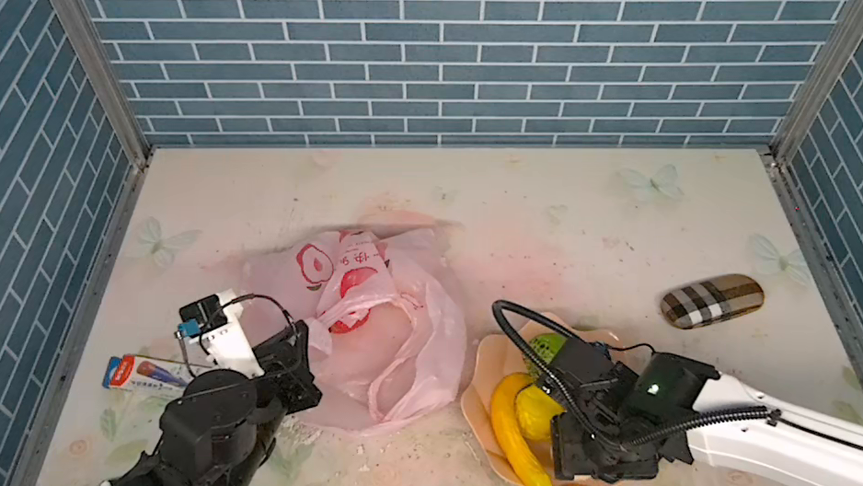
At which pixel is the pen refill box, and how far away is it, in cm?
(119, 370), 94.2 cm
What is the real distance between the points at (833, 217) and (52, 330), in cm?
125.5
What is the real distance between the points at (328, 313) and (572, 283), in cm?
40.4
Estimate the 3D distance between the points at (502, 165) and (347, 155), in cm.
28.4
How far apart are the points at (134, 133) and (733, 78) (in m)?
1.057
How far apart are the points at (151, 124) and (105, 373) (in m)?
0.479
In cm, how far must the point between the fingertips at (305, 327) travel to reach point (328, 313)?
11.7
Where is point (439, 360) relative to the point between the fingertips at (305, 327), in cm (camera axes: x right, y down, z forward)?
14.7, 6.0, 10.6
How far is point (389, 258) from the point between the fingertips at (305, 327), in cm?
21.5
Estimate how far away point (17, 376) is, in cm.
91.4
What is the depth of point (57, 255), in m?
1.021
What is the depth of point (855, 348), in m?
1.032
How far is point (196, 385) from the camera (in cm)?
54.5
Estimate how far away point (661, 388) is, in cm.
58.2
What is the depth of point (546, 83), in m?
1.162
